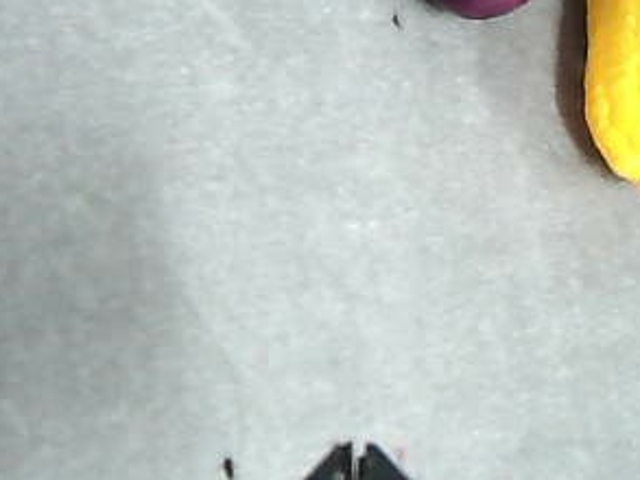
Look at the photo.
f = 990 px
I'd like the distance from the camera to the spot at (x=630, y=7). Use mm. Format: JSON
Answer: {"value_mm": 264}
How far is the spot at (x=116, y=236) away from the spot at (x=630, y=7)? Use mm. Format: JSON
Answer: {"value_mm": 149}
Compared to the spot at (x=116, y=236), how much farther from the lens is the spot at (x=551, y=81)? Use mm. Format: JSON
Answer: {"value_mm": 68}
